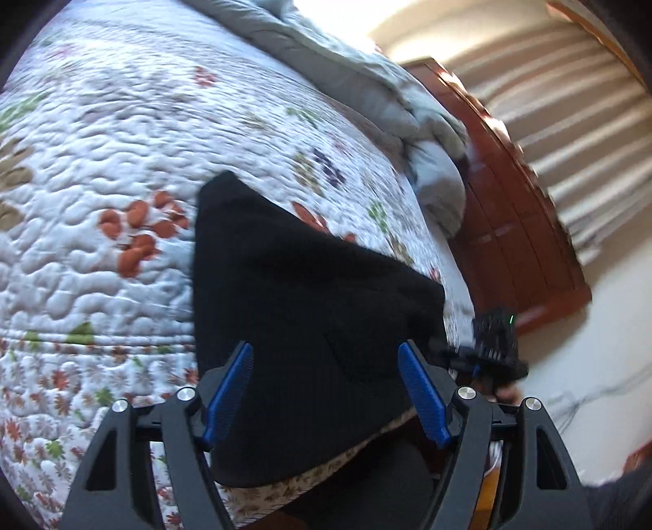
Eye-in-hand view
pixel (191,177) depth from viewpoint: 0.197 m
farther from viewpoint pixel (331,165) vs pixel (460,405): pixel (331,165)
farther of pixel (247,120) and pixel (517,303): pixel (517,303)
